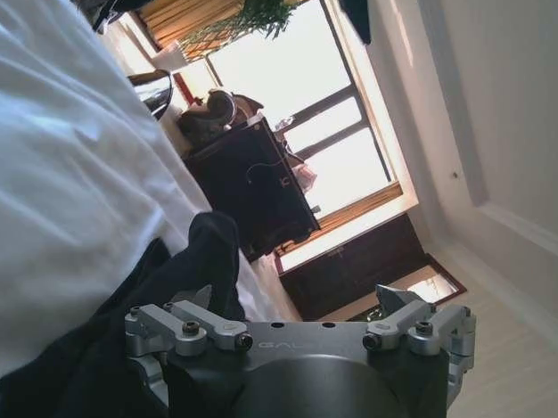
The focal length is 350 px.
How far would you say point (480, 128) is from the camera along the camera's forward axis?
326.1 cm

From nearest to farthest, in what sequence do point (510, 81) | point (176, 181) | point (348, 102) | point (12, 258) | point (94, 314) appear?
point (12, 258) → point (94, 314) → point (176, 181) → point (510, 81) → point (348, 102)

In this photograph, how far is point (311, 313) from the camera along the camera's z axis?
502.8 cm

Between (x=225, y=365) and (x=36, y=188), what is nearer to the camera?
(x=225, y=365)

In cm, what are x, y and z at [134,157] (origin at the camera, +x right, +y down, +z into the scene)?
(-13.1, -4.7, 31.6)

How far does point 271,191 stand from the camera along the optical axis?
3162 mm

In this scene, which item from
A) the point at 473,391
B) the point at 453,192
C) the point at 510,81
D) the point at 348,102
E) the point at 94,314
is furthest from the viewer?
the point at 348,102

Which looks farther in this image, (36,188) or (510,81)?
(510,81)

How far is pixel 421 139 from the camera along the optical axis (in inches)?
171.32

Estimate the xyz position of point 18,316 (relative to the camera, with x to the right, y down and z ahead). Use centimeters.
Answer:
(-10.3, 4.3, 13.6)

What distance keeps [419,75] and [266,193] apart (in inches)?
83.96

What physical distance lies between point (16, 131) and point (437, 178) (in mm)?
4784

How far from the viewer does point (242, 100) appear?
3804mm

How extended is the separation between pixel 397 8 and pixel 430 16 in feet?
1.41

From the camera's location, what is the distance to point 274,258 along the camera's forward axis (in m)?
5.15

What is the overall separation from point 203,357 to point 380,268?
5.13m

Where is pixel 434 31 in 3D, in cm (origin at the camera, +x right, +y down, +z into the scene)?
(143.7, -163.9, 321.3)

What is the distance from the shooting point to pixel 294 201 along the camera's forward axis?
323.0 cm

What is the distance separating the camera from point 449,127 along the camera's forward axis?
3.60m

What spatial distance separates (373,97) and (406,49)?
89.9cm

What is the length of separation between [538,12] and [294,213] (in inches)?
88.84

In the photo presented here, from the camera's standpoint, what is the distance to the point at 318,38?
14.929ft

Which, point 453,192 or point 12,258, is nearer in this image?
point 12,258
